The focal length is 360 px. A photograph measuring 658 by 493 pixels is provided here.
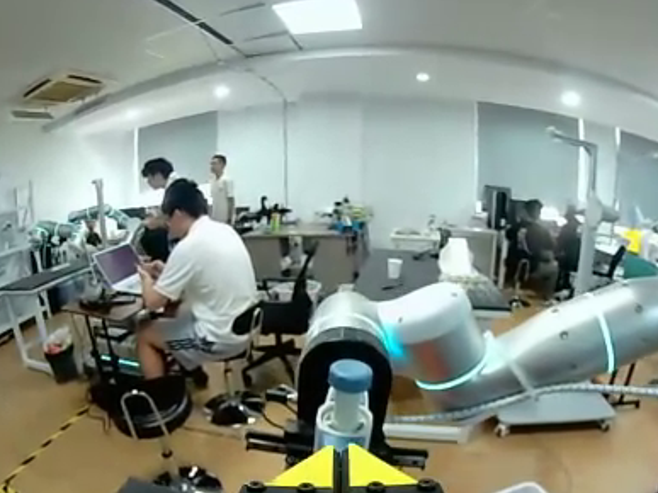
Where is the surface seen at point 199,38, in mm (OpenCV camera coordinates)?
(-1114, -1888, 2661)

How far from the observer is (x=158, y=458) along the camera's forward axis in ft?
4.717

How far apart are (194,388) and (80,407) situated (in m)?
0.841

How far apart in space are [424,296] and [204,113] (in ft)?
18.576

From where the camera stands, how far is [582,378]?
31.9 cm

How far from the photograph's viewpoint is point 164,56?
9.579 ft

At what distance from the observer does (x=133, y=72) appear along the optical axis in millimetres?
3102

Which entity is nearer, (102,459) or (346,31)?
(102,459)

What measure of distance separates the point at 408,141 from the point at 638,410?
4132mm

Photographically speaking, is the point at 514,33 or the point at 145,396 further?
the point at 514,33

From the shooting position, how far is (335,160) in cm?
489.7

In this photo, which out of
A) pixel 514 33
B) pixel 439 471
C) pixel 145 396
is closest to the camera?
pixel 145 396

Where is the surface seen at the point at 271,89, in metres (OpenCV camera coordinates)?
(-0.728, -2.037, 4.278)

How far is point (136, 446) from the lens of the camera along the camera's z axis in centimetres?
150.4

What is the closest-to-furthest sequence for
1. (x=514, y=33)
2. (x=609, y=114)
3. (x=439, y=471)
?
(x=439, y=471), (x=514, y=33), (x=609, y=114)

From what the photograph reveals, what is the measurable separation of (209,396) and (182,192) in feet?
4.156

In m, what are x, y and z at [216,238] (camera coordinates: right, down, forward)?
(-0.537, -0.048, 1.683)

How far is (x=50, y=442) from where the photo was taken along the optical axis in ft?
4.603

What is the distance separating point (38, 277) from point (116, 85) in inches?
91.34

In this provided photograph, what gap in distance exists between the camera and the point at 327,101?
4.776 meters

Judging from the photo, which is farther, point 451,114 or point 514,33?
point 451,114

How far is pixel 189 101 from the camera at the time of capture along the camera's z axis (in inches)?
171.92

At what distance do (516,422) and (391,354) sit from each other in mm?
1632
